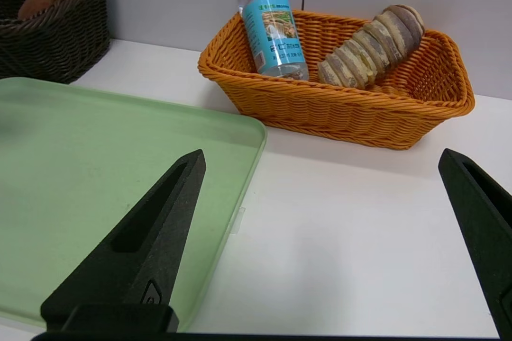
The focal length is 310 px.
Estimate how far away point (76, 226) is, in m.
0.281
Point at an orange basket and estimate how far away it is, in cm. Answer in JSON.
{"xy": [379, 116], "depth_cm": 32.6}
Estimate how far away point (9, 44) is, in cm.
35.7
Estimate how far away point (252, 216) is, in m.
0.305
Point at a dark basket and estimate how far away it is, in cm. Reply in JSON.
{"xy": [46, 48], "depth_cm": 38.1}
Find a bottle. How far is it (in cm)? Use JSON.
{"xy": [267, 17], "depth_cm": 36.8}
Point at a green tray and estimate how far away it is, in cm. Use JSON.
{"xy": [86, 145], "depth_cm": 35.5}
